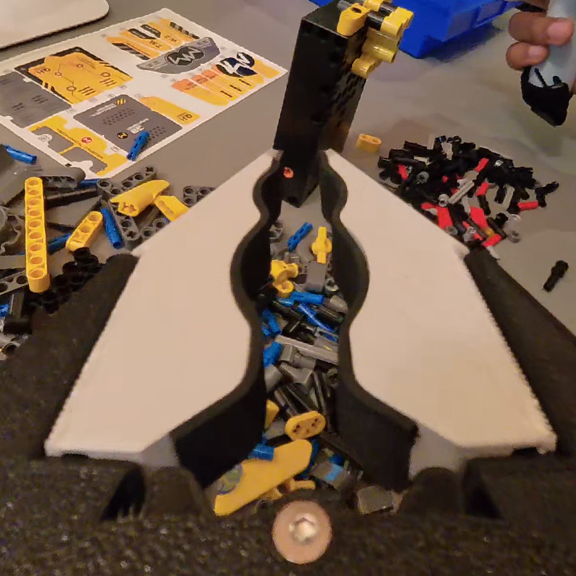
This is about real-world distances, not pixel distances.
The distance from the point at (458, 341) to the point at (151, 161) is 10 inches.
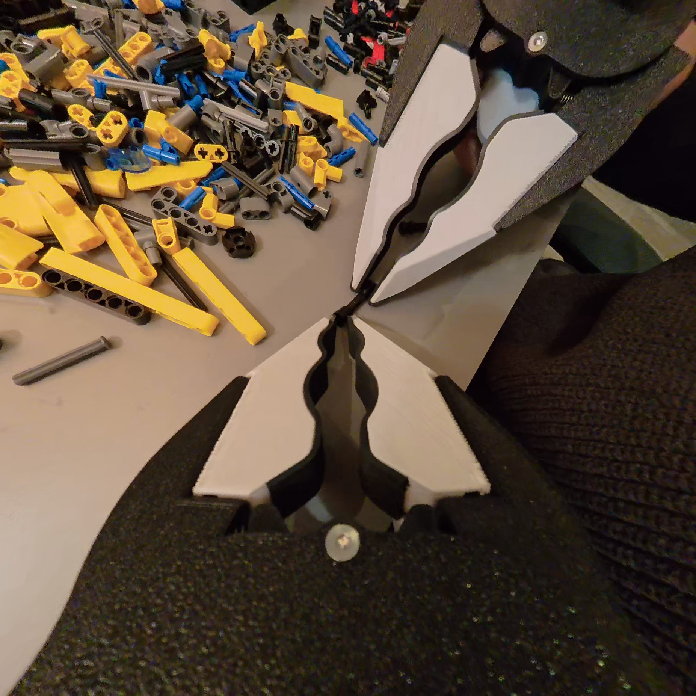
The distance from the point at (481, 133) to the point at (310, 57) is 5 inches.
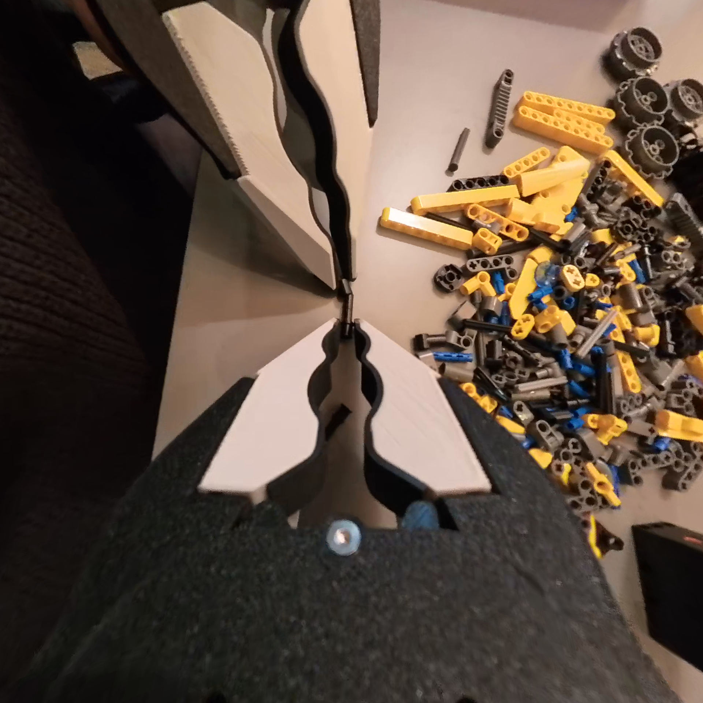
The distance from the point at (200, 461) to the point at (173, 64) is 4 inches.
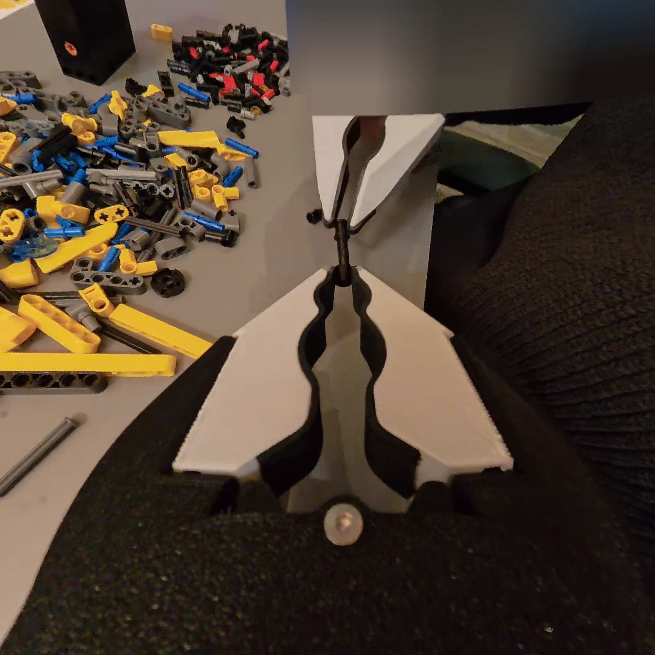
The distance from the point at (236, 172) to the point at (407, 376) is 8 inches.
